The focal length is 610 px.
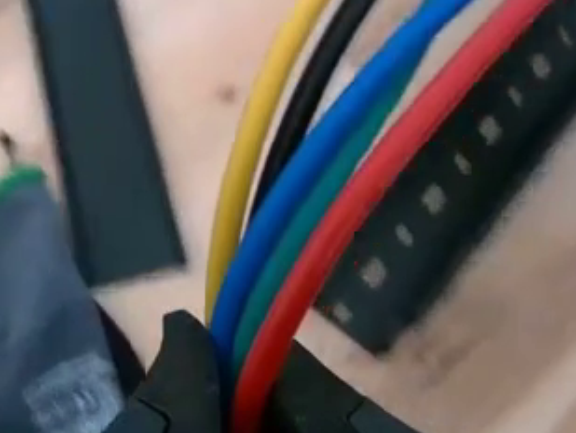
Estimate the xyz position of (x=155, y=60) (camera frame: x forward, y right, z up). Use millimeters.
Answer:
(326, -73, 85)

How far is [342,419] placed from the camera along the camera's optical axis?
6.9 centimetres

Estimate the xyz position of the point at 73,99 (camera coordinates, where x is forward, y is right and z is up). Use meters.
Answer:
(0.309, -0.114, 0.062)

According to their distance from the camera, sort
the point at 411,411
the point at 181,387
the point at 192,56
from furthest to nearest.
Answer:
1. the point at 192,56
2. the point at 411,411
3. the point at 181,387

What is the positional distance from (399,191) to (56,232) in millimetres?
166

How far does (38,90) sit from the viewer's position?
311 mm

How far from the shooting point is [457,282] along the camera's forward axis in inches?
11.69

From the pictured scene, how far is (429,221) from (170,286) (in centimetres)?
12.8

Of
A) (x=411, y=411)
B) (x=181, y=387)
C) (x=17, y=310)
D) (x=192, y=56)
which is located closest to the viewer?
(x=181, y=387)

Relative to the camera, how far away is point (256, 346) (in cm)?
8.1

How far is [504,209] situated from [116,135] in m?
0.195

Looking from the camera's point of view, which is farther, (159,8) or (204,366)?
(159,8)

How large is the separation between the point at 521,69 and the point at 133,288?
0.232 metres

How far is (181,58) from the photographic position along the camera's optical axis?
0.328 meters

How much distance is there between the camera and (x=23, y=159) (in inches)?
11.62

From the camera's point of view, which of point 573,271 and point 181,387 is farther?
point 573,271

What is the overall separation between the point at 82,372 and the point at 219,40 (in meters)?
0.193

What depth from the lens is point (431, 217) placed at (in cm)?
30.6

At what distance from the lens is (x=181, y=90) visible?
0.320 m

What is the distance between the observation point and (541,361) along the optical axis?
287 millimetres

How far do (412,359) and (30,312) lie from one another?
0.555ft

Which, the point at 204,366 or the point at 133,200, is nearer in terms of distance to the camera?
the point at 204,366

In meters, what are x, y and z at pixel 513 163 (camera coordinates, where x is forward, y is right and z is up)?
(0.323, 0.109, 0.026)
